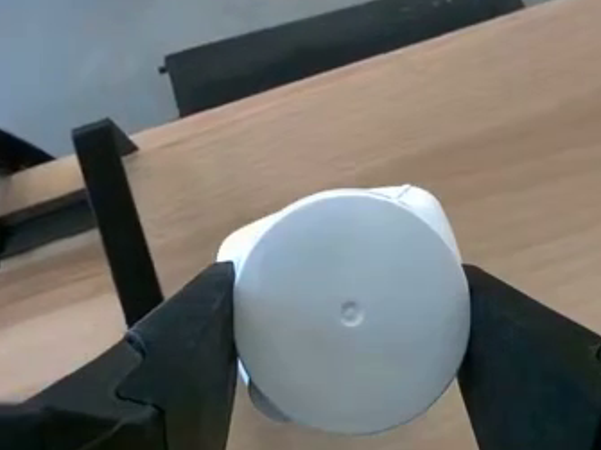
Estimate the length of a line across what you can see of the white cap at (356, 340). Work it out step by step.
True span ≈ 4.0 cm
Endpoints: (325, 193), (376, 431)
Apparent span = √((376 − 325)² + (431 − 193)²) = 243 px
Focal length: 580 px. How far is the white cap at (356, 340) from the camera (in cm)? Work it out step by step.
Depth = focal length × true span ÷ apparent span = 580 × 4.0 ÷ 243 = 9.5 cm
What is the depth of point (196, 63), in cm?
109.5
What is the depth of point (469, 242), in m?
0.184
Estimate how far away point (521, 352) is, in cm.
7.7
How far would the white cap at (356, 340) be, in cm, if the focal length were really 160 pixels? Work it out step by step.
Depth = focal length × true span ÷ apparent span = 160 × 4.0 ÷ 243 = 2.6 cm
